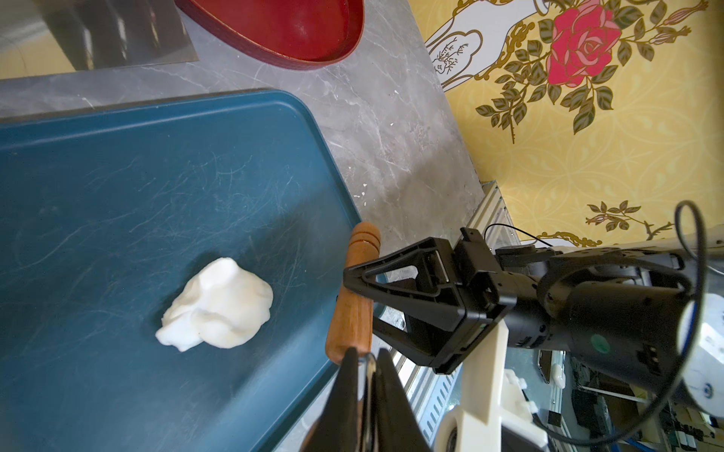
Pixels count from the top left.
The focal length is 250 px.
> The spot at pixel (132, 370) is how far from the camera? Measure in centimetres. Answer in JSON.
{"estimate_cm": 17.1}
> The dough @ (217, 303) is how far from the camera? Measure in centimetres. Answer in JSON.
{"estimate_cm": 19.2}
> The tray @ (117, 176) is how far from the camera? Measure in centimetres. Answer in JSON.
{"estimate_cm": 18.3}
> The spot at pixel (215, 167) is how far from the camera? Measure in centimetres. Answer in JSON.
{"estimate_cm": 22.6}
